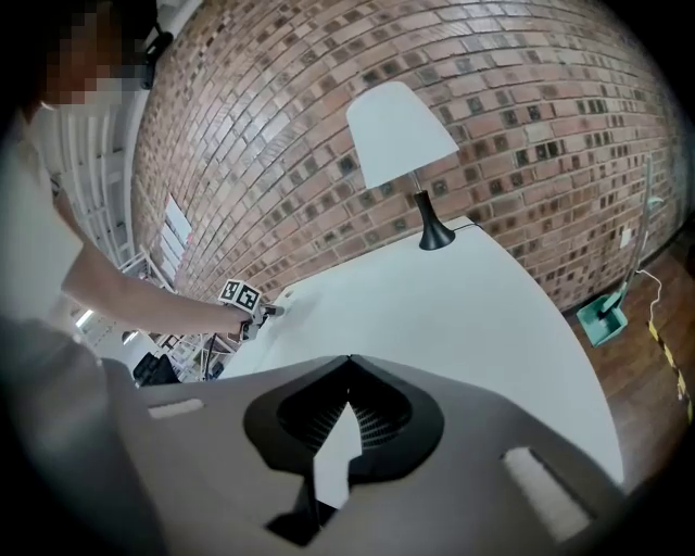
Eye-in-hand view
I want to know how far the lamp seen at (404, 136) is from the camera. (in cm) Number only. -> 22.0
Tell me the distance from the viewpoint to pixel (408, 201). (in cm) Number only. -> 45.4
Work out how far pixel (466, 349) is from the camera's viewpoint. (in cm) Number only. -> 16.5
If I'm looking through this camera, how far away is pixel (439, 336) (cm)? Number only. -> 20.2
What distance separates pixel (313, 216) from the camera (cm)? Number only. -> 55.7
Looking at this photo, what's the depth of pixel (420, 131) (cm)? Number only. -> 21.0
